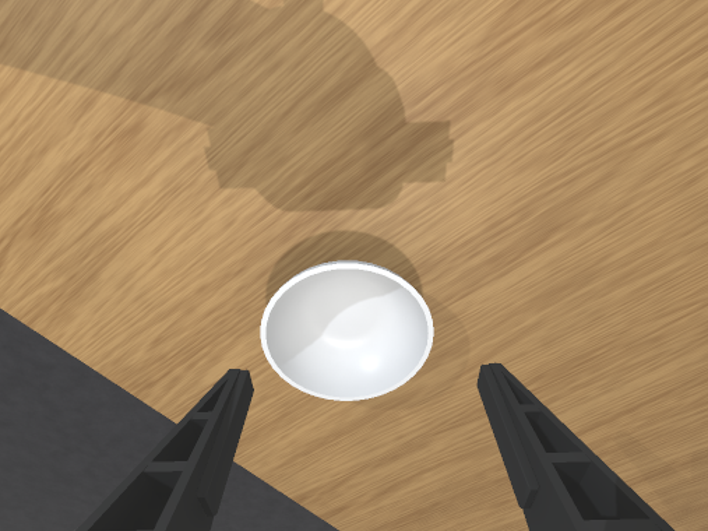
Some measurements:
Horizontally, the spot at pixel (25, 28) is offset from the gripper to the left.
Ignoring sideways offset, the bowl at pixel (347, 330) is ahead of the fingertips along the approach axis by 11.5 centimetres.
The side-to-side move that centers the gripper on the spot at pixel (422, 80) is 2.9 centimetres right.
